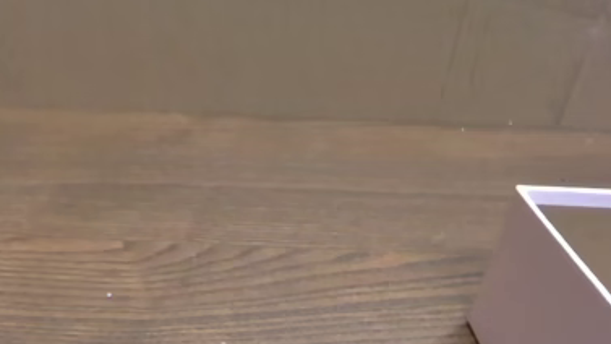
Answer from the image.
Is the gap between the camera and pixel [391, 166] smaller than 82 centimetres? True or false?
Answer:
true
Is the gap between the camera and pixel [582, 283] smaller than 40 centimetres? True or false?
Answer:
true
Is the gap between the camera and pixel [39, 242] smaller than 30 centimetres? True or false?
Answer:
false
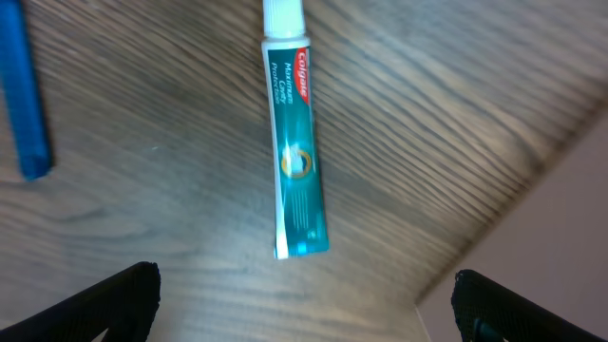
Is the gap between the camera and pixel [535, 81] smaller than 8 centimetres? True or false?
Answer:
false
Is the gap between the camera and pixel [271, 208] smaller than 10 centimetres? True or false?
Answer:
false
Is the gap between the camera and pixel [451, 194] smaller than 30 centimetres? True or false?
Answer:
true
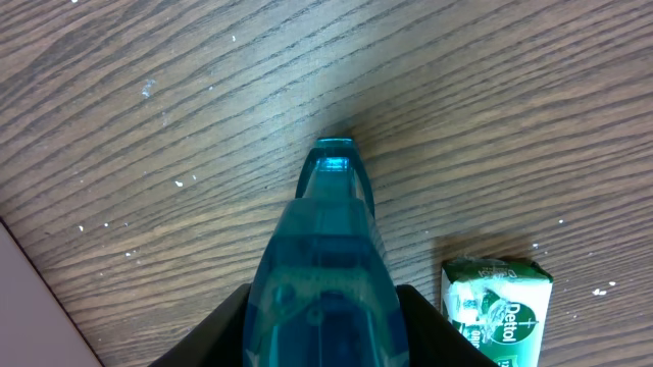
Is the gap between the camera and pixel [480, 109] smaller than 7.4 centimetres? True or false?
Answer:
false
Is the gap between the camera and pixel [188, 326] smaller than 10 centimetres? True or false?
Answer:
false
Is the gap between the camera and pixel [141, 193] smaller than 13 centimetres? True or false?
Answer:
false
